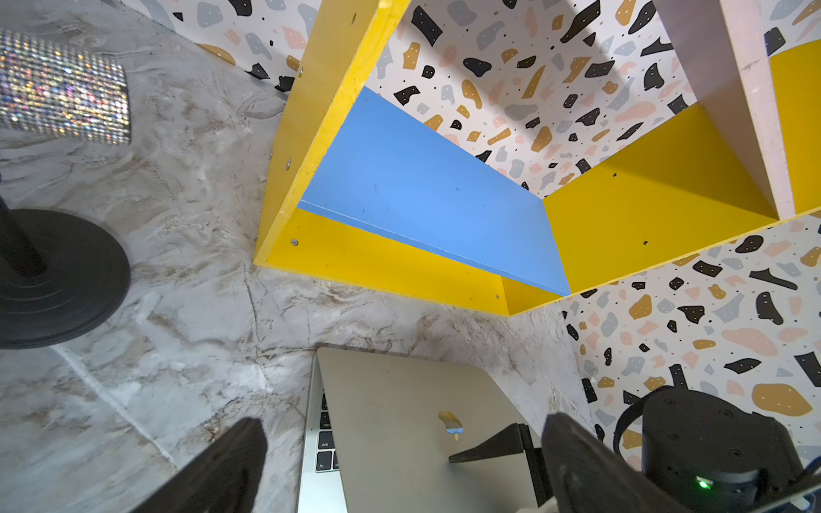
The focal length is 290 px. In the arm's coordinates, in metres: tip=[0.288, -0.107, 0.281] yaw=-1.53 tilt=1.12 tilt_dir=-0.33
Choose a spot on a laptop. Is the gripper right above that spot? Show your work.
Laptop: pixel (380, 444)
Where the gripper would land: (243, 441)
Offset right in the image ≈ 0.105 m
Offset up in the image ≈ -0.003 m
Image right, in the arm's axes = (cos(yaw), sin(yaw)) = (cos(-1.53), sin(-1.53)) = (0.041, -0.999)
Image up, in the arm's axes = (-sin(yaw), cos(yaw)) = (0.999, 0.041)
Move = offset right · image right + offset up · image up = 0.105 · (0.041, -0.999) + (-0.003) · (0.999, 0.041) = (0.001, -0.105) m
New position = tip + move = (0.288, -0.107) + (0.001, -0.105) = (0.289, -0.212) m
Distance to move = √(0.001² + (-0.105)²) = 0.105 m
Lined up (within 0.02 m)? 0.105 ≥ 0.02, so no
